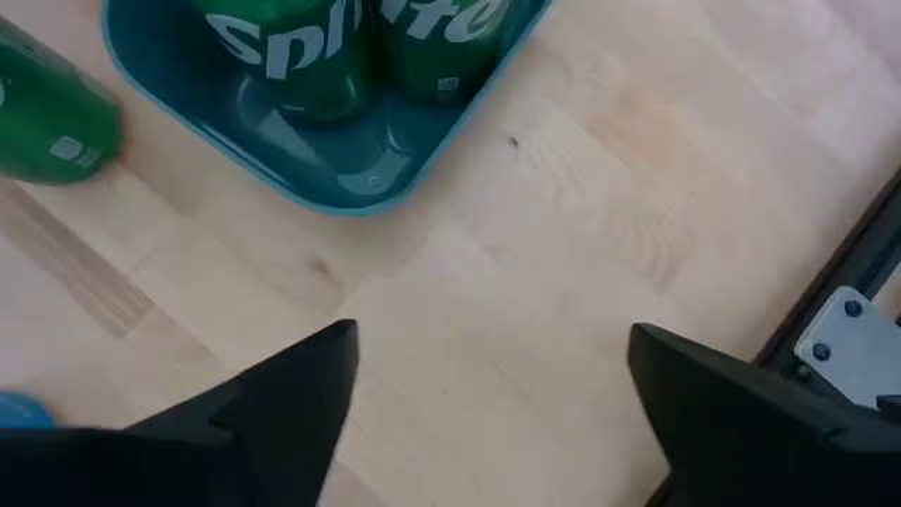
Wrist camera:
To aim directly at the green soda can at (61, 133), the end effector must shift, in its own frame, up.
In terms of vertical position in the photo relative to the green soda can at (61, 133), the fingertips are further down.
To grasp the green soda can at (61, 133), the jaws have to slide left.
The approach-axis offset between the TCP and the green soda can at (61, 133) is 12 cm.
